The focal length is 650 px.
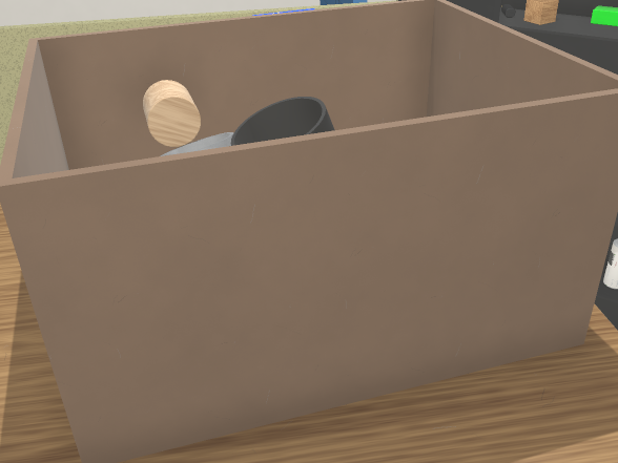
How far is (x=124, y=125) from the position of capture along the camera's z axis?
63.2 cm

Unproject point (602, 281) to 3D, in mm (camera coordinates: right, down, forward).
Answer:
(801, 138, 1779)

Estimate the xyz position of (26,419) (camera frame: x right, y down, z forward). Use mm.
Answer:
(-211, 141, 486)

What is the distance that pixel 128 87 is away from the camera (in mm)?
615

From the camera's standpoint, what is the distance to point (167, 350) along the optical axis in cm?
41.5

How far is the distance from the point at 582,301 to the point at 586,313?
0.60 inches

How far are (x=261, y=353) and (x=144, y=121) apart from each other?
302mm

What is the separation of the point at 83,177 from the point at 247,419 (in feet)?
0.720

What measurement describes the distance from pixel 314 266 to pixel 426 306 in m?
0.098

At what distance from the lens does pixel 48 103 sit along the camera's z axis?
22.35 inches

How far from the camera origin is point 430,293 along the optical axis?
459 millimetres

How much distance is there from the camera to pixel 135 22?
1.061 meters

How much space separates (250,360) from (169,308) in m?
0.074

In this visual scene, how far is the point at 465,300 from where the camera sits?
473 mm

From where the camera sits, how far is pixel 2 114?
1.105 meters

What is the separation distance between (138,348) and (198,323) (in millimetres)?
40

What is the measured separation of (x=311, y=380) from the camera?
0.467 m

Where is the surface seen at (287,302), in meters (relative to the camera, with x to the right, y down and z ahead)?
(-0.014, 0.047, 0.425)
